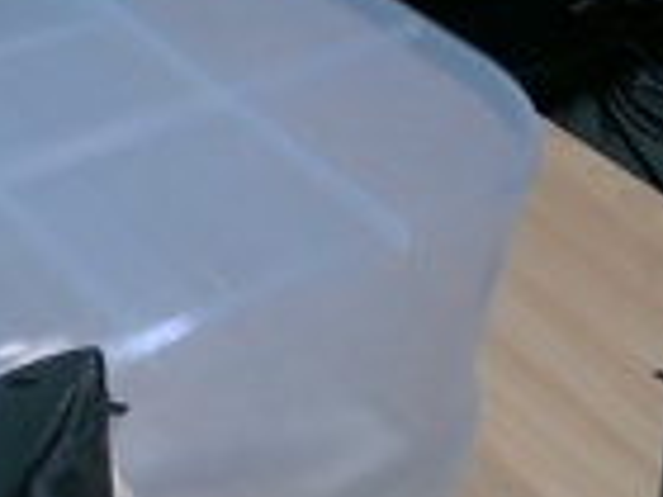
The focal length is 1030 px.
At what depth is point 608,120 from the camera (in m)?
1.83

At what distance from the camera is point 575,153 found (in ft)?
1.68

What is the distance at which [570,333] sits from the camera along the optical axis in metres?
0.41

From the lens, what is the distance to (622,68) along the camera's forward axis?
6.205ft

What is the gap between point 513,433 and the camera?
1.189ft

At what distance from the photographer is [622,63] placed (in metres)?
1.88
